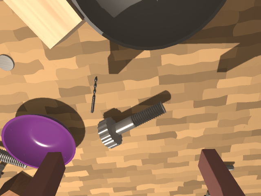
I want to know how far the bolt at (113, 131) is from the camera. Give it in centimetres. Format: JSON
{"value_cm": 22.1}
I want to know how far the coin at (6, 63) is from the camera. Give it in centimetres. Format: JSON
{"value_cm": 20.3}
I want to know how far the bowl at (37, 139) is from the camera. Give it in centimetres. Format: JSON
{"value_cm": 25.5}
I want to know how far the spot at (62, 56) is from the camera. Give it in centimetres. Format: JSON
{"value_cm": 20.2}
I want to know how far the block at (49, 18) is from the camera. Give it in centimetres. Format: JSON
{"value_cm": 14.4}
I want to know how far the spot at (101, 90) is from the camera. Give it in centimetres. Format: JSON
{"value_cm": 22.3}
